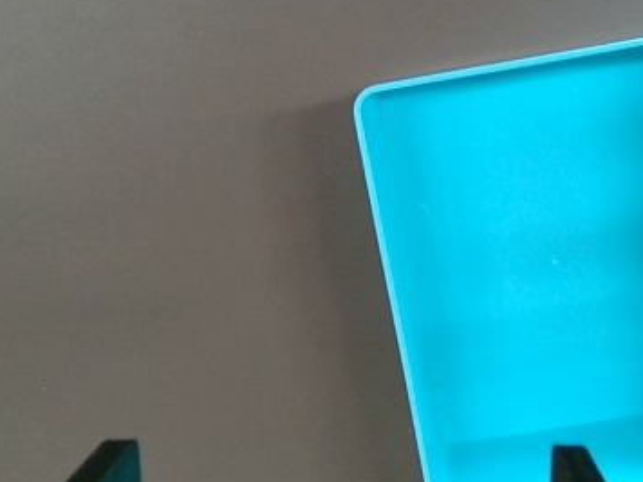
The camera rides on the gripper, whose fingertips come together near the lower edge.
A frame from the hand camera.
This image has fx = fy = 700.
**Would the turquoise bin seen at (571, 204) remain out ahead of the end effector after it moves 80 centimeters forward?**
No.

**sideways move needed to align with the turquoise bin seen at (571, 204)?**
0.144 meters right.

